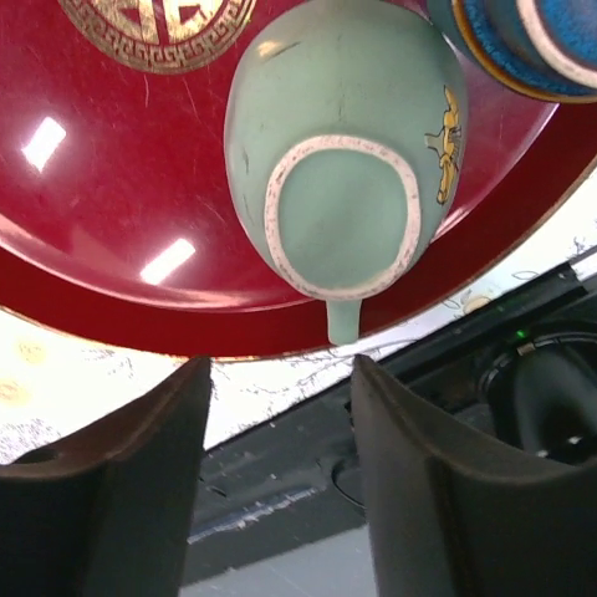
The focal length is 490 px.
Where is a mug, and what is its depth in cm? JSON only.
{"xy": [347, 123], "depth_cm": 11.9}
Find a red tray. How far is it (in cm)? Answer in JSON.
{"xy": [131, 183], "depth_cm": 19.5}
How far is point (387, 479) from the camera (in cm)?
9.5
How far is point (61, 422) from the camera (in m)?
0.30
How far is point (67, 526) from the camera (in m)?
0.05
